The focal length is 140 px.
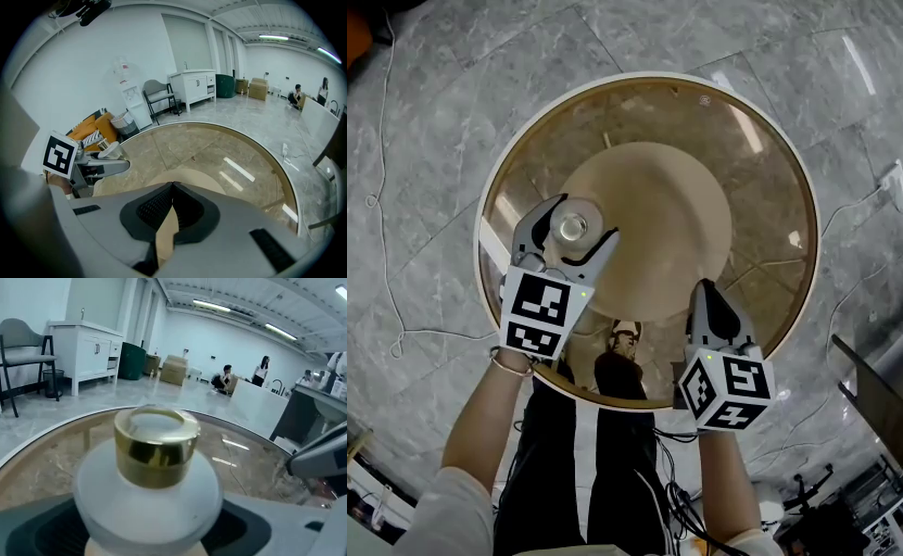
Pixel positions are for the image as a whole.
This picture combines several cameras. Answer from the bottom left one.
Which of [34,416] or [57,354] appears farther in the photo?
[57,354]

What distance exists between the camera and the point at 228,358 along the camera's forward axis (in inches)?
209.03

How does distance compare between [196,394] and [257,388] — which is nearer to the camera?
[257,388]

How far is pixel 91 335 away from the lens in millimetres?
1242

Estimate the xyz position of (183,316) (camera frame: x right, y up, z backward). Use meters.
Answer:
(0.514, 3.863, -4.942)

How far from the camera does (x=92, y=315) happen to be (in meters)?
1.80

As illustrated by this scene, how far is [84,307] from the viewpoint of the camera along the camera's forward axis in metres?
1.57

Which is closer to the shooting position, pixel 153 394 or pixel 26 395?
pixel 26 395

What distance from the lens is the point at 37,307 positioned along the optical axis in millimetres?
793

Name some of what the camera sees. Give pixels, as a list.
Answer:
- gold cap (156,446)

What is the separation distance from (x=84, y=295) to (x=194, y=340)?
4442mm

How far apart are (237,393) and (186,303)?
414.4 cm

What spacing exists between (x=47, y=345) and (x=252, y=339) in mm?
6268

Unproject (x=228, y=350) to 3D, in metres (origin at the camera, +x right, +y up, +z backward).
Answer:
(2.175, 2.527, -5.215)

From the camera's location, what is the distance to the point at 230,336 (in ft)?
16.45

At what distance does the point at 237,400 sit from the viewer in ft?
10.23

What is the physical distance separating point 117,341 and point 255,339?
538.8 cm

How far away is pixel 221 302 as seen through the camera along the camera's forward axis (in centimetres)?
377.0
